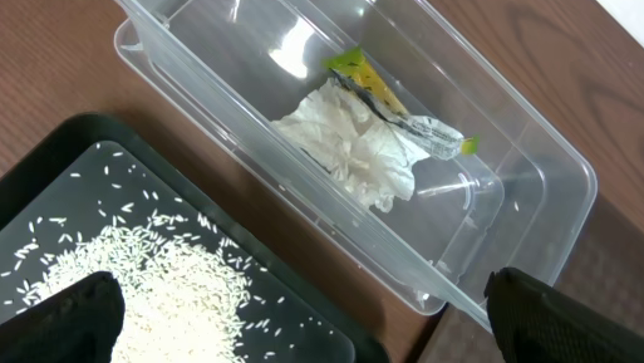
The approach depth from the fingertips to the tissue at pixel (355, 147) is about 0.195 m.
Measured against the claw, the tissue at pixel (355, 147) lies right.
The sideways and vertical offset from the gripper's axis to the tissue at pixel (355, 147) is 0.040 m to the right and 0.058 m down.
